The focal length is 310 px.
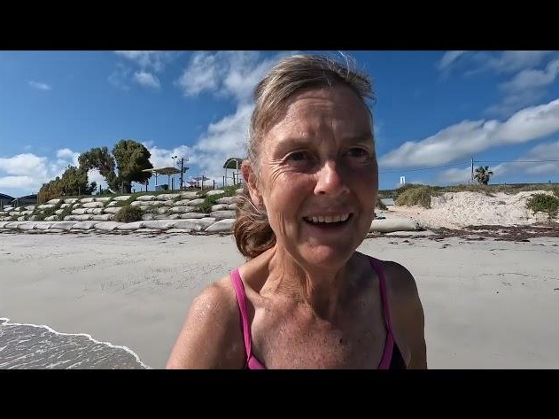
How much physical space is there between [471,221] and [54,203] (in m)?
35.2

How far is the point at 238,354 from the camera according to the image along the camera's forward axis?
136 centimetres

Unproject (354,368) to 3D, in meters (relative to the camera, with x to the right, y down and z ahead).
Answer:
(0.36, 0.75, 1.47)

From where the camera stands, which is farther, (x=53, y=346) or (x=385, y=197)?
(x=385, y=197)

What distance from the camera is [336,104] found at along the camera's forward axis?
132 cm

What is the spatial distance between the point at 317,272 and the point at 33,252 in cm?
1259

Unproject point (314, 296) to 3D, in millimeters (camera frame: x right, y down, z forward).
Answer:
(173, 433, 1551)

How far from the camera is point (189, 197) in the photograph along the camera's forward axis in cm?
2332

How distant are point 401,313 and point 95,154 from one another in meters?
62.0

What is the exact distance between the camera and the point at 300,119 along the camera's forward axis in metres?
1.28

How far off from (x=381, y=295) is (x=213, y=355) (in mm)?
935

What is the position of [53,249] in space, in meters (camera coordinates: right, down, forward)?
(-8.07, 1.42, 11.09)

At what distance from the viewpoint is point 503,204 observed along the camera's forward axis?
62.1 feet

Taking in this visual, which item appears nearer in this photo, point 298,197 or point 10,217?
point 298,197

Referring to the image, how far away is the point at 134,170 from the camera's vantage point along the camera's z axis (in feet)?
147

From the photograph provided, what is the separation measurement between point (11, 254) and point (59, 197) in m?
30.3

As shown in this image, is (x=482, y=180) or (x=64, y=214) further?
(x=482, y=180)

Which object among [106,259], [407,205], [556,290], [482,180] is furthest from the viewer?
[482,180]

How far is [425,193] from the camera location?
2230 cm

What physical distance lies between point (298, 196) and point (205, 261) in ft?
23.4

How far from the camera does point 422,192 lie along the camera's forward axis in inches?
887

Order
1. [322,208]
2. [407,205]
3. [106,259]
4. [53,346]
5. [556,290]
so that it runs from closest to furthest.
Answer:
[322,208] → [53,346] → [556,290] → [106,259] → [407,205]

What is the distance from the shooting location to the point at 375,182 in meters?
1.34
